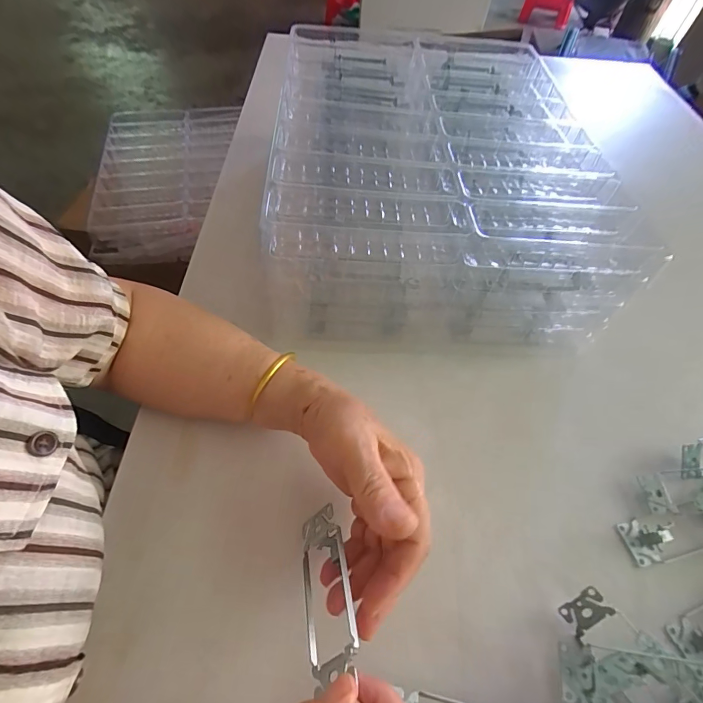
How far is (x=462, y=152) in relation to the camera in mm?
437

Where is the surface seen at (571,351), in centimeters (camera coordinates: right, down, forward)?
(23.9, 0.0, 41.7)

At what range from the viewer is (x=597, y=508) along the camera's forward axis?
0.336 meters

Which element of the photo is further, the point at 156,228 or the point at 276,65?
the point at 276,65

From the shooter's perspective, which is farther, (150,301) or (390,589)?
(150,301)

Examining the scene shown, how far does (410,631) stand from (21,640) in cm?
23.0

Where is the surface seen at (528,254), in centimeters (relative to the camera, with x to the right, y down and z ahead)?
(15.8, -8.6, 33.9)

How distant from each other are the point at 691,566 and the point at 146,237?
2.919ft

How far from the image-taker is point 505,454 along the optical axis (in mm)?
362

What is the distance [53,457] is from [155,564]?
0.467ft

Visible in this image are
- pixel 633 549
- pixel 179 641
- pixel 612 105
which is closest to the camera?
pixel 179 641

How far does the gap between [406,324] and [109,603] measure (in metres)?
0.332

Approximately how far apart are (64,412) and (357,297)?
0.238 meters

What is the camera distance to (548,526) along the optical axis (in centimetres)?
32.8

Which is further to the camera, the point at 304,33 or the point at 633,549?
the point at 304,33

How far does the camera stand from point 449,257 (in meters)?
0.326

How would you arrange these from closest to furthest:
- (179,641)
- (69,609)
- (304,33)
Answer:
1. (69,609)
2. (179,641)
3. (304,33)

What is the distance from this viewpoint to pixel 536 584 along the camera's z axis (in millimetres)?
301

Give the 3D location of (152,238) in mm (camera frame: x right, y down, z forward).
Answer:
(-387, -221, 744)

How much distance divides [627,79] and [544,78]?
503 millimetres

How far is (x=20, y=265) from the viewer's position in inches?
8.67

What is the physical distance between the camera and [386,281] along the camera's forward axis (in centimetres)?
34.4

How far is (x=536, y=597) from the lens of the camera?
296 millimetres
